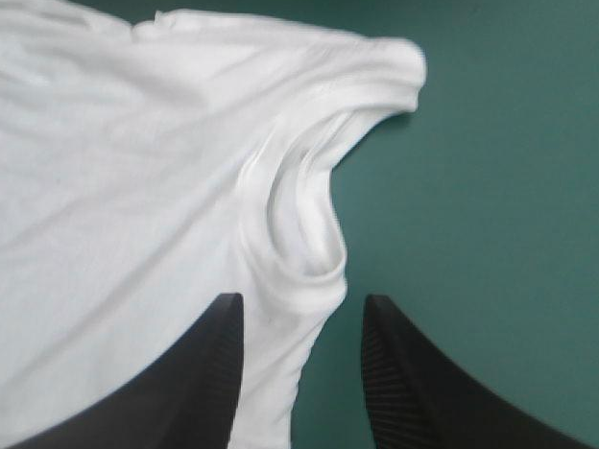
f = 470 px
1. If you stretched a string from pixel (96, 272) straight to pixel (175, 392), how long would it be in m? Digits only.
0.290
2. how far pixel (404, 147) from pixel (487, 148)
Give it in m. Digits only.
0.057
3. At what distance from the camera does pixel (426, 44) appear in m? Digits only.
0.350
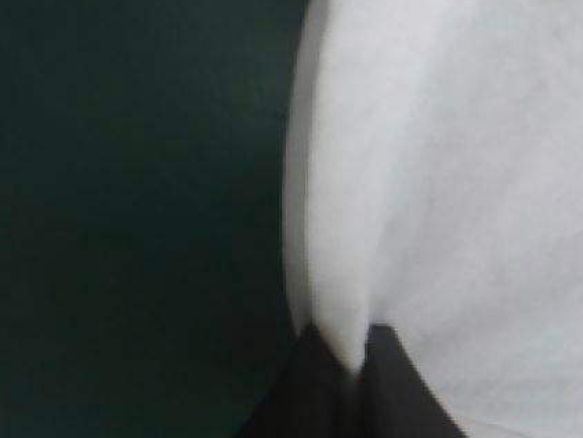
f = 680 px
4. If you stretched a string from pixel (154, 107) straight to pixel (445, 50), how long would it be in m? Digits only.
0.046
5. how far pixel (156, 79) from pixel (333, 395)
Give it in m. Digits only.
0.055
6. At what distance from the camera does pixel (344, 160) appear in m? Digits only.
0.109
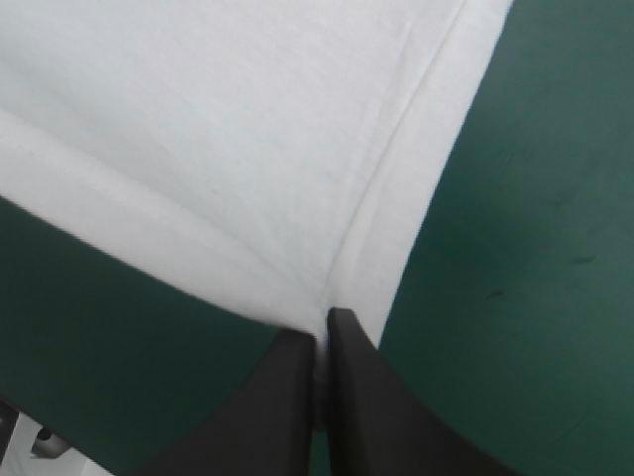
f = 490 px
7. If you stretched a string from pixel (575, 103) straight to pixel (488, 120), how long would it be in m? Digits only.
0.028
8. how far pixel (423, 332) from pixel (212, 418)
Give it in m. Digits only.
0.135
9. At what distance from the camera does pixel (423, 332) appear in m? Digits only.
0.194
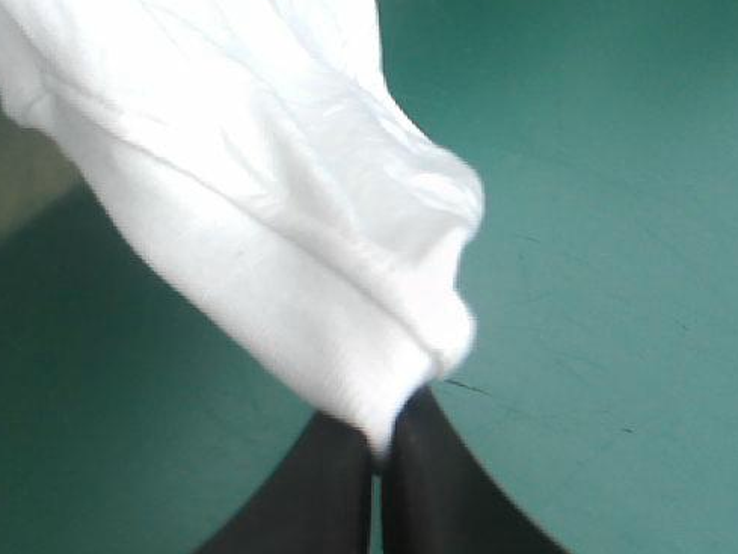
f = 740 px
10. If you stretched a string from pixel (725, 335) straight to pixel (598, 550), how long would it be in m? Digits only.
0.115
11. how far pixel (110, 402) from pixel (530, 165)
Give it in m. Digits only.
0.226
12. At what distance from the camera does pixel (725, 335) appear in m? Digits only.
0.354
